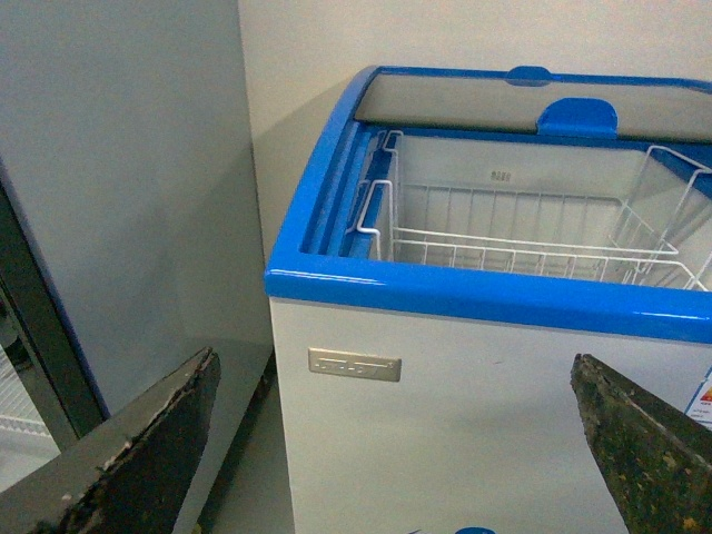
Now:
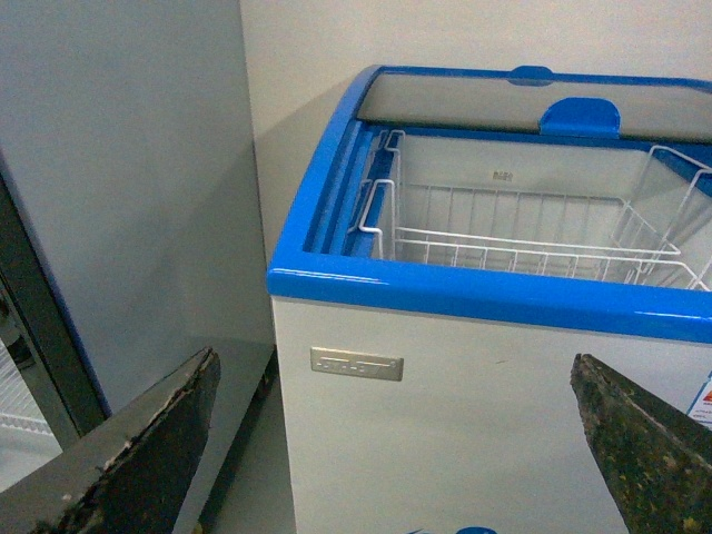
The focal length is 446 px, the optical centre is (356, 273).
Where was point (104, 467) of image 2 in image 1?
on the gripper
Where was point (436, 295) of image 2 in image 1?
[434, 296]
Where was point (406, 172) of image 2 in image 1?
[404, 173]
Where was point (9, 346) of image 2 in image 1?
[7, 348]
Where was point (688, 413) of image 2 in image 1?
[686, 412]
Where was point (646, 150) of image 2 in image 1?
[644, 150]
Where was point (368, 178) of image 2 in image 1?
[366, 179]
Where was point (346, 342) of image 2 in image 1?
[344, 342]
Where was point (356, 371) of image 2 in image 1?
[354, 371]
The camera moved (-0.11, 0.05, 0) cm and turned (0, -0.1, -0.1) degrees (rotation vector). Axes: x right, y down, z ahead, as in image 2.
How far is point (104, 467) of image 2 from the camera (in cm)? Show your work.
Match in image 1: it moves with the camera, so can't triangulate
Depth by eye ≈ 6.3 cm
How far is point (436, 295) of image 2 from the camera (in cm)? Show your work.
Match in image 1: (434, 296)
Lens distortion: small
Corrected for the turn = (434, 296) rotated by (0, 0.1, 0.1) degrees = (435, 296)
Parallax in x = 435 - 436 = -1 px, too small to triangulate
Depth by eye ≈ 28.8 cm
